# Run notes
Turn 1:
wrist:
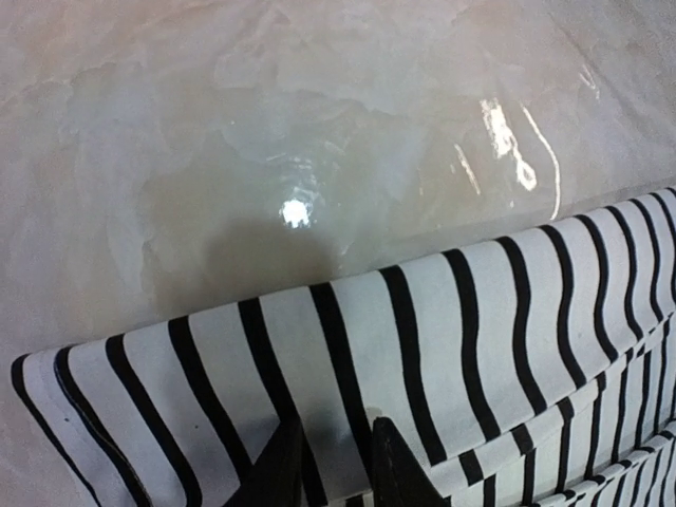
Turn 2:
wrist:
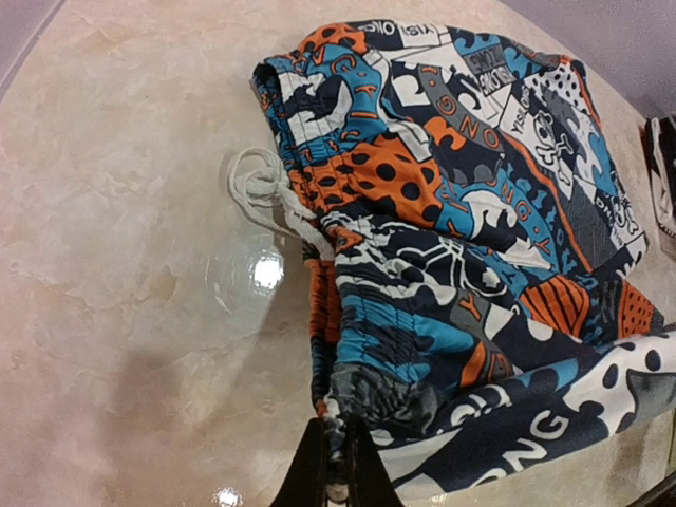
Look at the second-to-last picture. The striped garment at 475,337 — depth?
9.5 centimetres

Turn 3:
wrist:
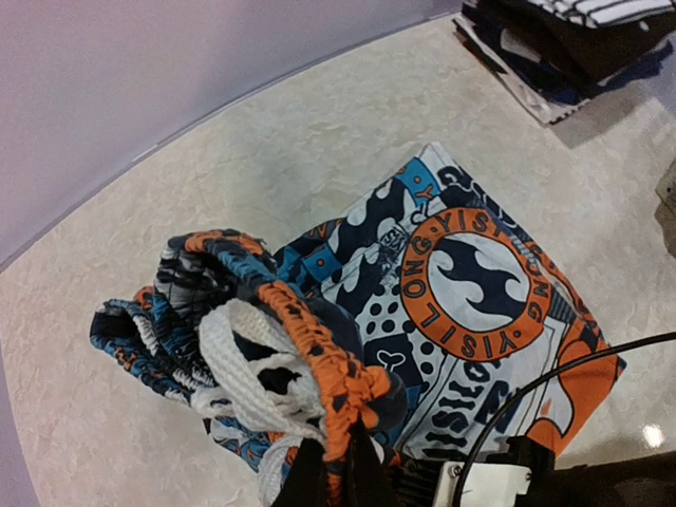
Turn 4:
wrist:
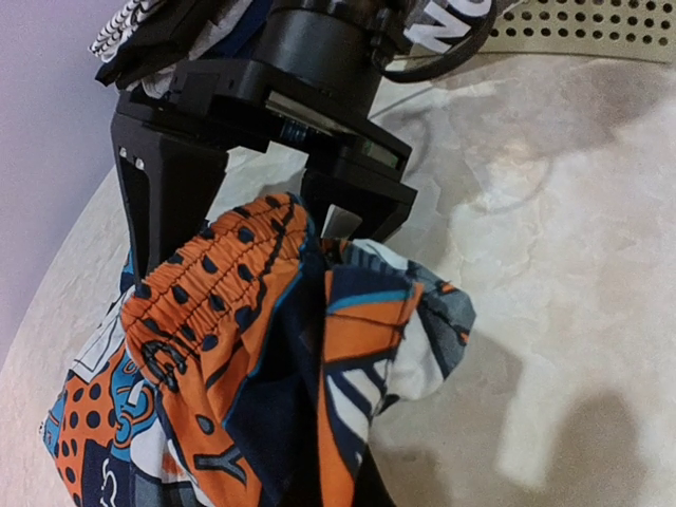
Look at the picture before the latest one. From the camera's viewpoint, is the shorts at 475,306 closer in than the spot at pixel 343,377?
no

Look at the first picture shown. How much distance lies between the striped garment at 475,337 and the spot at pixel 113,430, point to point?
10.8 centimetres

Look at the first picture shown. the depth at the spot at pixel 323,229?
9.9 centimetres

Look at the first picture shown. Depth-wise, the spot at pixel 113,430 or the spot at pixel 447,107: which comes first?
the spot at pixel 113,430

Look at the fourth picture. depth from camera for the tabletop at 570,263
15.5 centimetres

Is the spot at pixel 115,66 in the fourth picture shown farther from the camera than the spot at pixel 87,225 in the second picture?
yes

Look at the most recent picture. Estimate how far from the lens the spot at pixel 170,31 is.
25.0 centimetres

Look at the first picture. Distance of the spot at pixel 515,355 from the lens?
9.8 centimetres

